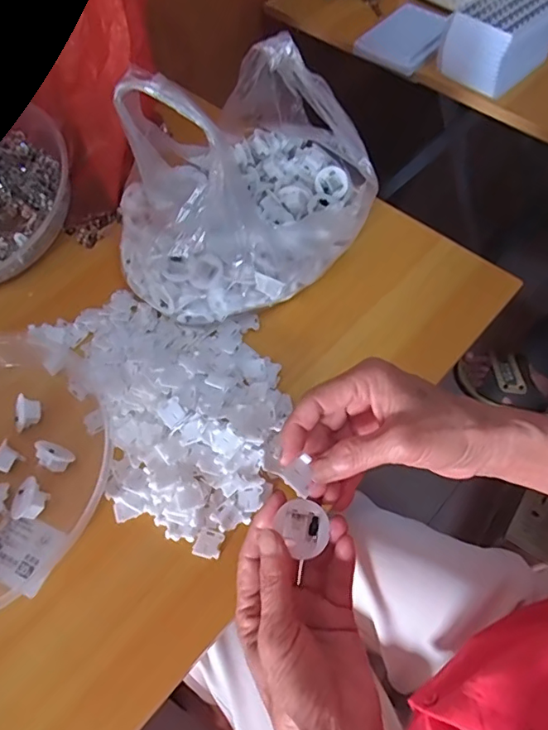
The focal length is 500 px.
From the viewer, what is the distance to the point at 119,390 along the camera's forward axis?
43.7 cm

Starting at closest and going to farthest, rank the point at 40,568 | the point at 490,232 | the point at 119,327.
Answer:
the point at 40,568, the point at 119,327, the point at 490,232

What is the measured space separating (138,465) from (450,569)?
28.0 centimetres

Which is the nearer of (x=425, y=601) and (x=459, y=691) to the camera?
(x=459, y=691)

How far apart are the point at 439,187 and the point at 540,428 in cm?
89.5

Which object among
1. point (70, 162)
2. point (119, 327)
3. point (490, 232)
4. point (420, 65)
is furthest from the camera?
point (490, 232)

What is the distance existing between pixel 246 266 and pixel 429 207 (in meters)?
0.79

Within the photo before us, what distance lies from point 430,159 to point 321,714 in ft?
3.31

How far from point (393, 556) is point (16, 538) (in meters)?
0.31

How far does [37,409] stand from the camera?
43.5 cm

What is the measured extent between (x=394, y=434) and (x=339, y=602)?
0.367ft

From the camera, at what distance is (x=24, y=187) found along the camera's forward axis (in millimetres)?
553

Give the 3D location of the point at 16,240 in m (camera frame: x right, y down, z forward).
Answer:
(-0.271, -0.131, 0.532)

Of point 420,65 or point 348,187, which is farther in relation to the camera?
point 420,65

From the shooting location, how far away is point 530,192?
118.8 centimetres

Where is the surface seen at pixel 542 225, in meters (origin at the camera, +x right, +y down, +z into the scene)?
(0.662, -0.344, 1.244)

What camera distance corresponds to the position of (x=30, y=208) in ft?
1.79

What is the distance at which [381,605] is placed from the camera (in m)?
0.43

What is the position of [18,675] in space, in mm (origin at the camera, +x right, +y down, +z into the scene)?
(-177, 216, 350)

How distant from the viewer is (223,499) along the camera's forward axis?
0.41 m

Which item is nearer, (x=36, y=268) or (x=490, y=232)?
(x=36, y=268)

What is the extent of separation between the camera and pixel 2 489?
40.6 cm

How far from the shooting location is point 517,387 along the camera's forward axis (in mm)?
950
